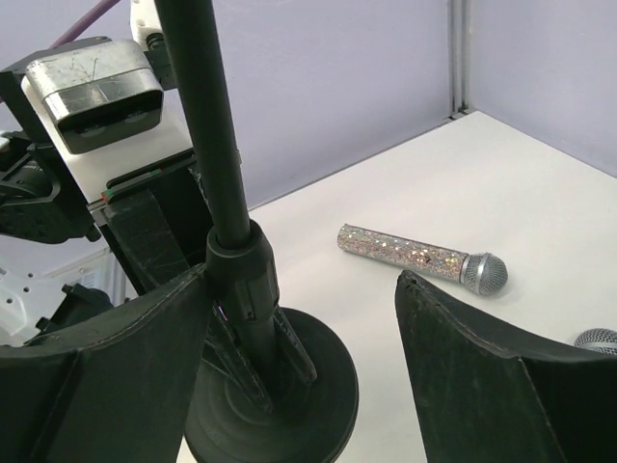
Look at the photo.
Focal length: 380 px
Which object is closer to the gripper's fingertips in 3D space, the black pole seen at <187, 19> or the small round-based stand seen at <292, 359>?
small round-based stand

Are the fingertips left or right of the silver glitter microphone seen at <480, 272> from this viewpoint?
left

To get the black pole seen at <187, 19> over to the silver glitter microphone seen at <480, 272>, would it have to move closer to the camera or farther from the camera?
farther

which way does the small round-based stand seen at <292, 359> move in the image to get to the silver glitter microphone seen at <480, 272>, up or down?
up

